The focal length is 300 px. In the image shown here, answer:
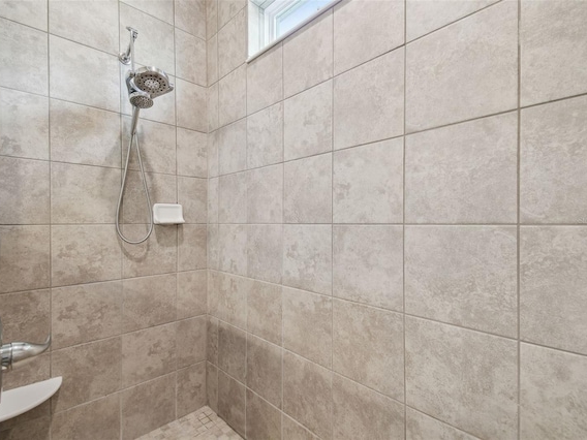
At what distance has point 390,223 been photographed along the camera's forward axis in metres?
0.95

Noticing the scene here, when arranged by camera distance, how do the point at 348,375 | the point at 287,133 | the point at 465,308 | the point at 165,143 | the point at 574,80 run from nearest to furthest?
1. the point at 574,80
2. the point at 465,308
3. the point at 348,375
4. the point at 287,133
5. the point at 165,143

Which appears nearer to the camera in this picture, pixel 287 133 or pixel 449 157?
pixel 449 157

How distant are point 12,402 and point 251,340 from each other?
982 millimetres

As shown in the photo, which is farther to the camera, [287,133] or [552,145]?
[287,133]

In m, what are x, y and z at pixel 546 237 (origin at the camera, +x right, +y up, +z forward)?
(0.57, -0.04, 0.69)

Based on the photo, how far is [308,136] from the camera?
1208 millimetres

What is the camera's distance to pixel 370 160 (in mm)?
1004

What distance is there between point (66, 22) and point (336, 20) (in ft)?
4.06

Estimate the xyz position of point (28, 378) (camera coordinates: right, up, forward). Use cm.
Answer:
(-114, -68, 123)

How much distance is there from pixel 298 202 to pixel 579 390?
3.12 feet

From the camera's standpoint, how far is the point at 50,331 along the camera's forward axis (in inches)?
50.5

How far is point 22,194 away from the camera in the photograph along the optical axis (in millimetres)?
1221

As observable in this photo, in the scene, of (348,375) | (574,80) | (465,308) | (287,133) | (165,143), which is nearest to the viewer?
(574,80)

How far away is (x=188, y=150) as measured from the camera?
174 centimetres

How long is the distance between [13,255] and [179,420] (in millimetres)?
1221

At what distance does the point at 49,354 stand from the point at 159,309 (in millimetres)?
493

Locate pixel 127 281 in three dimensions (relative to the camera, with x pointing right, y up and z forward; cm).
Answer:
(-87, -32, 151)

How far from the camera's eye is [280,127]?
1326 millimetres

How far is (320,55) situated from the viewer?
3.81 feet

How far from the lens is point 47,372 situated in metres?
1.28

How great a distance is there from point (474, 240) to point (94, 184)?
62.5 inches

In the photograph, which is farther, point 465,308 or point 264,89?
point 264,89
